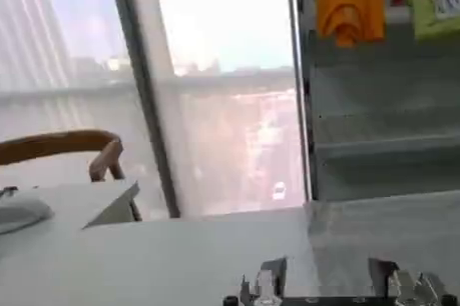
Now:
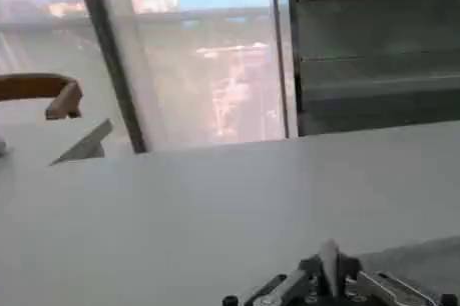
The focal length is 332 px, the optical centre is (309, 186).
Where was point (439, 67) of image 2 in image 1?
[453, 123]
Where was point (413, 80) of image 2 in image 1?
[426, 137]
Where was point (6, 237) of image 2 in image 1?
[35, 299]
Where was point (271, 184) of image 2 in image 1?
[264, 255]
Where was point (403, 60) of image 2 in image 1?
[418, 116]
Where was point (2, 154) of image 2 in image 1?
[44, 218]
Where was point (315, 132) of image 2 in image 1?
[334, 184]
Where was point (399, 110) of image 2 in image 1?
[417, 162]
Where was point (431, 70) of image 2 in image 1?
[445, 127]
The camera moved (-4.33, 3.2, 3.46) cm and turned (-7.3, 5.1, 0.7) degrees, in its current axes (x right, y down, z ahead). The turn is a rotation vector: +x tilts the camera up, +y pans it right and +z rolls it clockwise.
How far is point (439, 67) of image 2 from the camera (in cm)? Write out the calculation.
Match in image 1: (453, 123)
Lens distortion: small
Corrected for the turn = (453, 123) rotated by (7.3, -5.1, -0.7) degrees = (422, 79)
Parallax in x = 422 - 439 = -17 px
Pixels from centre = 422 - 309 = 113 px
Depth = (focal length · move right - pixels from centre · move ahead) / parallax = (332 · (-4.33) - 113 · 3.46) / (-17) = (-1437.56 - 390.98) / (-17) = -1828.54 / (-17) = 107.6 cm
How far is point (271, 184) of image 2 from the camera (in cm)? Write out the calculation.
Match in image 1: (264, 255)
Lens distortion: small
Corrected for the turn = (264, 255) rotated by (7.3, -5.1, -0.7) degrees = (235, 213)
Parallax in x = 235 - 271 = -36 px
Pixels from centre = 235 - 309 = -74 px
Depth = (focal length · move right - pixels from centre · move ahead) / parallax = (332 · (-4.33) - (-74) · 3.46) / (-36) = (-1437.56 - (-256.04)) / (-36) = -1181.52 / (-36) = 32.8 cm
